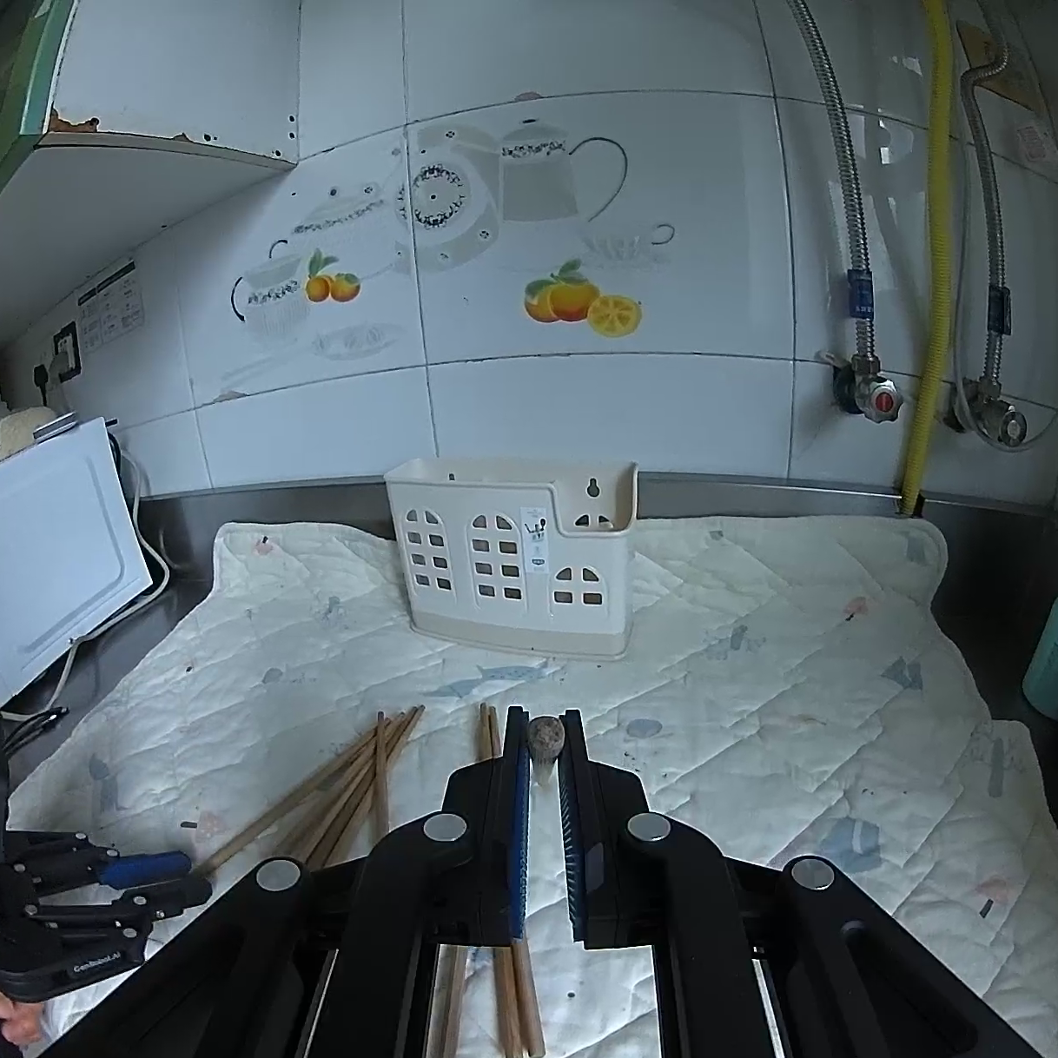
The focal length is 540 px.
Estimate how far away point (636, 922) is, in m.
0.07
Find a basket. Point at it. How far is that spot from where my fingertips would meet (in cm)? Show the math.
Where the fingertips would meet: at (541, 738), depth ≈ 12.9 cm
Basket: at (516, 551), depth ≈ 38.9 cm
Ahead = object depth - fingertip depth = 38.9 - 12.9 = 26.0 cm
Right of the fingertips ≈ -1.6 cm
Down from the fingertips ≈ -6.6 cm
Distance = √(ahead² + right² + down²) = √(26.0² + (-1.6)² + (-6.6)²) = 26.9 cm
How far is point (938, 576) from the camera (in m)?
0.40
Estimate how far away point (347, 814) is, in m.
0.28
